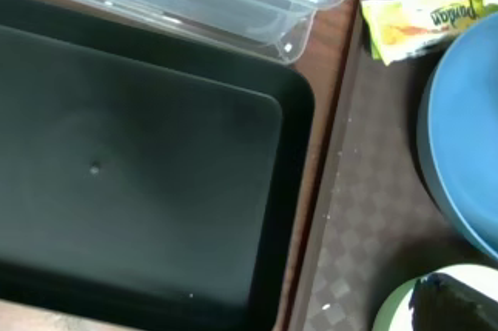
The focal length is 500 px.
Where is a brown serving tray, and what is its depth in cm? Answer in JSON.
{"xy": [383, 237], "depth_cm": 36.3}
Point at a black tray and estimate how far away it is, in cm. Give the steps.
Pixel: (74, 173)
Edge pixels: (44, 307), (106, 22)
Span in the image = √((106 − 44)² + (307 − 22)²) = 292 px
Physical span ≈ 19.5 cm
Depth = focal length × physical span / span in the image = 500 × 19.5 / 292 = 33.4 cm
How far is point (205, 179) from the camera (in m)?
0.355
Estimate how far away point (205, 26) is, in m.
0.374
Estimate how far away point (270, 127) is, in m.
0.370
